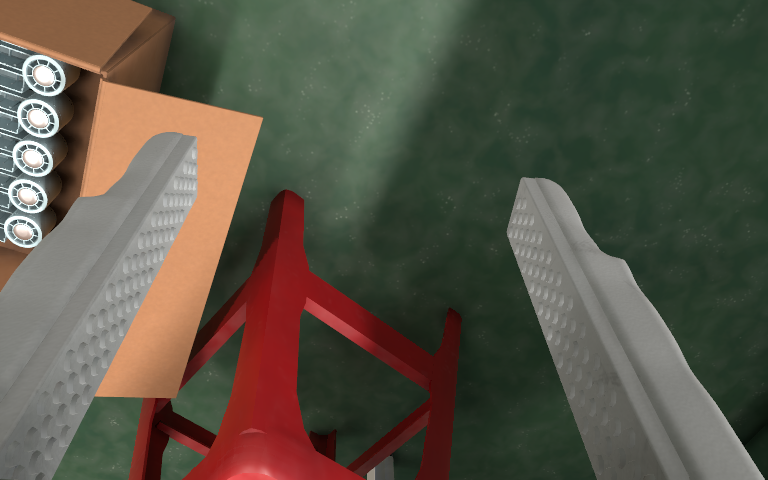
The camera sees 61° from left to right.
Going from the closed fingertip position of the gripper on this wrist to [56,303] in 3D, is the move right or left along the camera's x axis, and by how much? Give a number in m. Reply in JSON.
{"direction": "left", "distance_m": 0.042}

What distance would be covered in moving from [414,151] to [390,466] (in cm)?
62.2

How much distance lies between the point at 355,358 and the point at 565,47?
2.014ft

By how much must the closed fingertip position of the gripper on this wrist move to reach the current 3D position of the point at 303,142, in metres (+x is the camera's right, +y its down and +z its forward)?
(-0.110, -0.127, 0.776)

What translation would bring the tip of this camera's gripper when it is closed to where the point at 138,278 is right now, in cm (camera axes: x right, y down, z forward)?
(-3.9, 2.1, -4.8)

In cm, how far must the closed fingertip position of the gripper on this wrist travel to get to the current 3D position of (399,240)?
86.2

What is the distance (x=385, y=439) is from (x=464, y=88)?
55.4 centimetres

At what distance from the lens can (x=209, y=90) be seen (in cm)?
90.3

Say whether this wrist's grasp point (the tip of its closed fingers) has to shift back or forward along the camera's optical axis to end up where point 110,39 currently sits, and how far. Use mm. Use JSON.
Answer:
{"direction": "forward", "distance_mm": 496}

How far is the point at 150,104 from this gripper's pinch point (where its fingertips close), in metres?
0.545

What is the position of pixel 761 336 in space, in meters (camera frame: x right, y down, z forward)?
(0.660, 0.169, 1.141)

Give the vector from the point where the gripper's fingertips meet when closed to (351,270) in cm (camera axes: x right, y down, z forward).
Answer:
(-4.6, 6.3, 88.8)

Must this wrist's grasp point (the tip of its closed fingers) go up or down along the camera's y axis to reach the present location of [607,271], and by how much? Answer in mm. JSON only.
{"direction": "down", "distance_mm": 20}

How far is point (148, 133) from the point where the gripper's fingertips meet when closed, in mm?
558

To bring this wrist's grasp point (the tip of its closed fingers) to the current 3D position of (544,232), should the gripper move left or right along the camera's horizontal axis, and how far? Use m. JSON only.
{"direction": "right", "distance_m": 0.042}

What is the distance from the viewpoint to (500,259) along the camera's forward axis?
1051 mm

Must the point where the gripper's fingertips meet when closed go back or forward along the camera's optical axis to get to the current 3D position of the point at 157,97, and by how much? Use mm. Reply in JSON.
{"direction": "forward", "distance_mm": 480}

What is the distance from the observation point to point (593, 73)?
2.958 feet

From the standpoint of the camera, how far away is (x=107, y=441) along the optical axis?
1237 millimetres

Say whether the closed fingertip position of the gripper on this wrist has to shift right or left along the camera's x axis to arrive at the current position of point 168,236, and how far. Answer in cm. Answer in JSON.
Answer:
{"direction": "left", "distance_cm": 3.9}
